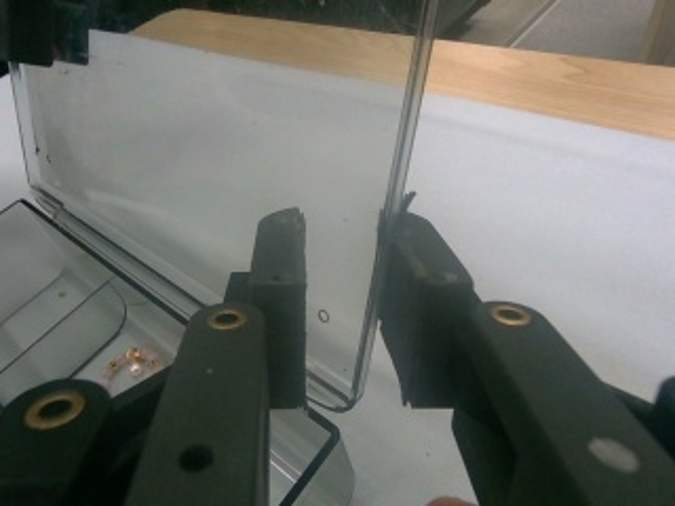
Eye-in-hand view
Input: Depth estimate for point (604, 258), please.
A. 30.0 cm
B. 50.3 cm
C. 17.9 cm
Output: C
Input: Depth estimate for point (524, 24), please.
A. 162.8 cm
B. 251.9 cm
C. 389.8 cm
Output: A
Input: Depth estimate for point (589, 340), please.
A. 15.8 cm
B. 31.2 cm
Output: A
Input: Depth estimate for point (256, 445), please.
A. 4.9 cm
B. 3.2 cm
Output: A
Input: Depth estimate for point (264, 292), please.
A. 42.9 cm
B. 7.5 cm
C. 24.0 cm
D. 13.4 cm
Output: B
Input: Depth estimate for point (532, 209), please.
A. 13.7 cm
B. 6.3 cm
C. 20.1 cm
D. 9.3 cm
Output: C
